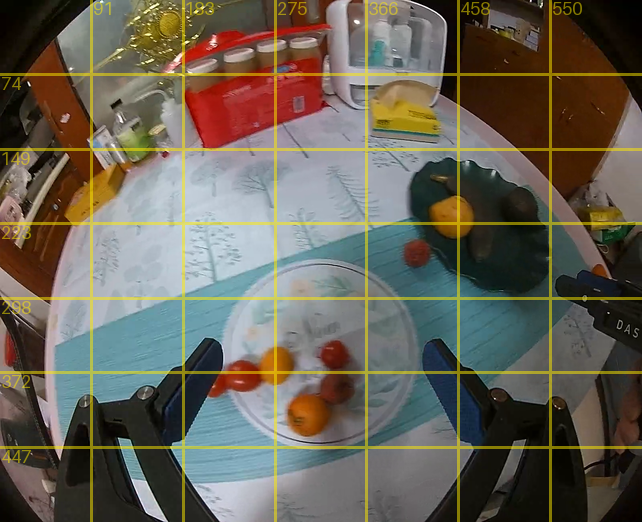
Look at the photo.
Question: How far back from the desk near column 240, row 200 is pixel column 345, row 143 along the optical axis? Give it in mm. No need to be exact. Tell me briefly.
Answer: 55 mm farther.

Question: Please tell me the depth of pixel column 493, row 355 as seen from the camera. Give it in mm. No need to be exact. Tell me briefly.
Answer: It's roughly 214 mm from the lens.

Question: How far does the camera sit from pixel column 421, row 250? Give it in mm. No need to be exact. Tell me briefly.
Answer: About 255 mm from the camera.

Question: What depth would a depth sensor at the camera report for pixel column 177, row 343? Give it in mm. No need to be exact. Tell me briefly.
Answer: Maybe 247 mm.

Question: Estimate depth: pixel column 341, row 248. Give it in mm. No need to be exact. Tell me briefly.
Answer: Roughly 294 mm from the viewpoint.

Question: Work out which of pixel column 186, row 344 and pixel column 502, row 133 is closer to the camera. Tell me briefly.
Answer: Pixel column 186, row 344 is closest.

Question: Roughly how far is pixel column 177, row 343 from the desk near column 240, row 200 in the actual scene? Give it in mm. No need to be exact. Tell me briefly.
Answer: Approximately 223 mm.

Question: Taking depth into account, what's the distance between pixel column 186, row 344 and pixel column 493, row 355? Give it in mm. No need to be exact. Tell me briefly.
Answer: I'd say 349 mm.

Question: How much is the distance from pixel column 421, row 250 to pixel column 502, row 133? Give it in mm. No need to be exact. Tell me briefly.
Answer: Close to 1964 mm.

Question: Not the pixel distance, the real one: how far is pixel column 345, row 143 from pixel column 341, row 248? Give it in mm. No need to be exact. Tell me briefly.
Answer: approx 233 mm

